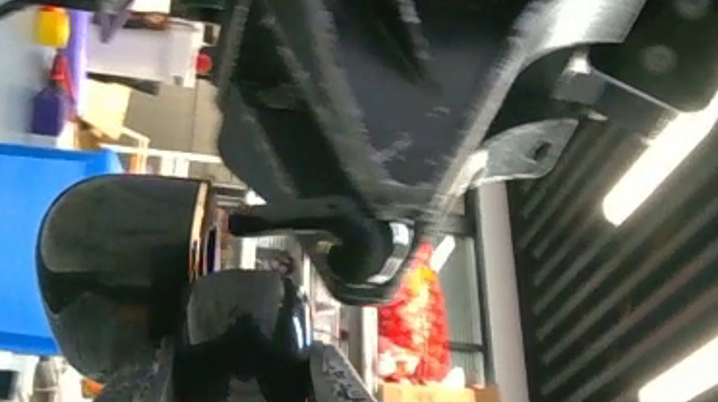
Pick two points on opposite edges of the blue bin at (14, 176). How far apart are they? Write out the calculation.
Physical size ~ 15.3 cm
Edge pixels: (11, 350), (43, 147)
Size in the image = sqrt((43 - 11)**2 + (350 - 147)**2) = 206 px
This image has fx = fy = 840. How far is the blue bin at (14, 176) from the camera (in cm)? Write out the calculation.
Distance from the camera = focal length * physical size / size in the image = 840 * 15.3 / 206 = 62.4 cm
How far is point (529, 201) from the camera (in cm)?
436.3
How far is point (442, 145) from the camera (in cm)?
14.9
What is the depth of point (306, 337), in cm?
13.9
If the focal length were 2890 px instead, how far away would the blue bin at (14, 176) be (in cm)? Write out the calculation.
Distance from the camera = focal length * physical size / size in the image = 2890 * 15.3 / 206 = 214.6 cm
